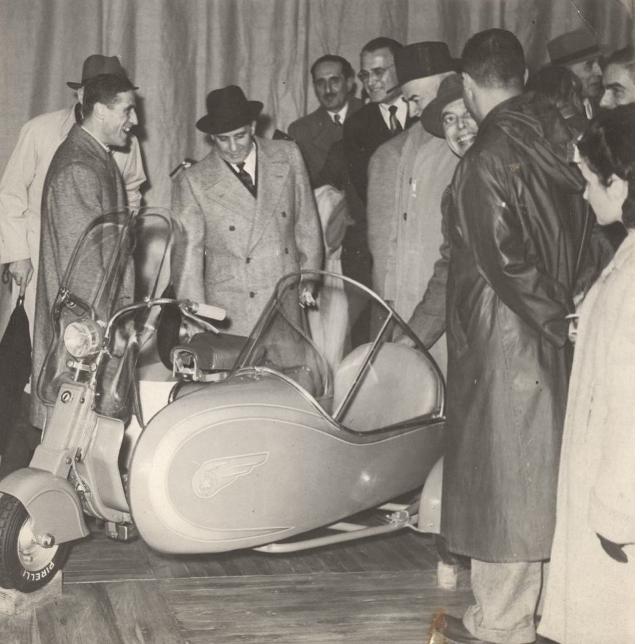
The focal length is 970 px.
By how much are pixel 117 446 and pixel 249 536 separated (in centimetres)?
47

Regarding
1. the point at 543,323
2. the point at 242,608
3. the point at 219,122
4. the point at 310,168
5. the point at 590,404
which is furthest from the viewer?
the point at 310,168

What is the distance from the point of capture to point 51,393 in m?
2.86

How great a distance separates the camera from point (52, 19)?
14.1 feet

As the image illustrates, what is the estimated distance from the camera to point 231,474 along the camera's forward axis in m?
2.54

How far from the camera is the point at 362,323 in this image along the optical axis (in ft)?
9.66

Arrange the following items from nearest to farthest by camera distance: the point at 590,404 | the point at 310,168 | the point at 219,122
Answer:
1. the point at 590,404
2. the point at 219,122
3. the point at 310,168

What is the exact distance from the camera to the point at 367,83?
167 inches

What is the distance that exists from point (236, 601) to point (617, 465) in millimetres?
1536

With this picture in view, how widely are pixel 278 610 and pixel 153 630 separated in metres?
0.38

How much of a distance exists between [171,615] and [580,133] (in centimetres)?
174

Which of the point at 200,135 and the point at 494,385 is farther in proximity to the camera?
the point at 200,135

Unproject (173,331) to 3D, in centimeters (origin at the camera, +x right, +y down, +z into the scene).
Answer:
(-57, 4, 381)

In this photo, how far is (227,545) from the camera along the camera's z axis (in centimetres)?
261

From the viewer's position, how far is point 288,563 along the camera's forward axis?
3273 millimetres

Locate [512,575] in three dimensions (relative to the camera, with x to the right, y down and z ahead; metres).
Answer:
(0.50, 0.65, 2.47)

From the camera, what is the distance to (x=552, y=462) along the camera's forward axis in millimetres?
2445

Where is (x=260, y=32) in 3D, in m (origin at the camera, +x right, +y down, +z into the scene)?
(-0.27, -1.39, 4.63)

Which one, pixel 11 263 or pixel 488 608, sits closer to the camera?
pixel 488 608

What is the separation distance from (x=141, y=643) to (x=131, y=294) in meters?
1.00

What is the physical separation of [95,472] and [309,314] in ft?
2.55

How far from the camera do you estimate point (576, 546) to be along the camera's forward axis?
1.99 m

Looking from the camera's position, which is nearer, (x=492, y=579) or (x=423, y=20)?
(x=492, y=579)
